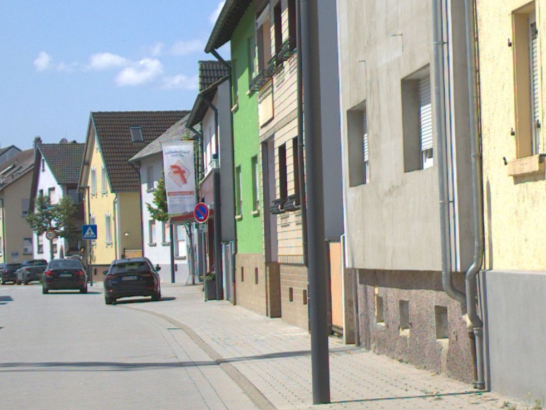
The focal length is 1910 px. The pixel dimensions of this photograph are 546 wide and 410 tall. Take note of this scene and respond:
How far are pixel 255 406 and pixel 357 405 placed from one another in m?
1.39

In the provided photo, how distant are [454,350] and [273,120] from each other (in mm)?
24009

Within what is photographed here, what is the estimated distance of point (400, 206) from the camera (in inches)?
933

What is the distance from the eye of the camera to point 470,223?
19137 millimetres

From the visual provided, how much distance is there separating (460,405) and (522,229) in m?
1.72

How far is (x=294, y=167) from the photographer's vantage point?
3901 centimetres

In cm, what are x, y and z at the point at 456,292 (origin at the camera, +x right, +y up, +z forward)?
(200, -95, 2076)

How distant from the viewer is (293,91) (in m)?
39.3

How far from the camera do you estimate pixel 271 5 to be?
44237 mm

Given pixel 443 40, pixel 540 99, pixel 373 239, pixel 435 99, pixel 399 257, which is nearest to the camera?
pixel 540 99

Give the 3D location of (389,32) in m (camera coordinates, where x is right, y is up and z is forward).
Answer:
(1.48, 2.17, 24.16)

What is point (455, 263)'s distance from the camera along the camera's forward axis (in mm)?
20094

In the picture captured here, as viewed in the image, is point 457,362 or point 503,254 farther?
point 457,362

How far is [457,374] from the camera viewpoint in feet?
68.9

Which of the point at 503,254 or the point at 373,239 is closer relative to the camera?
the point at 503,254

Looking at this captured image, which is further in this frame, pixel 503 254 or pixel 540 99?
pixel 503 254

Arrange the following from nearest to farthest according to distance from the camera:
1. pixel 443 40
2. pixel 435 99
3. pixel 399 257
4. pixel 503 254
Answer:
pixel 503 254
pixel 443 40
pixel 435 99
pixel 399 257

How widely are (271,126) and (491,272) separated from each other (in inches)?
1054

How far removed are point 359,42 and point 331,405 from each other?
9.77 meters

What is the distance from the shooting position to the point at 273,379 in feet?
73.9

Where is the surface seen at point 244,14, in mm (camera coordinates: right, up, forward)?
(-687, 4492, 45355)

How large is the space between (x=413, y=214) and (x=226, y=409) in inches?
189

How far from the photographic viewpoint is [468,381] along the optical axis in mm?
20210
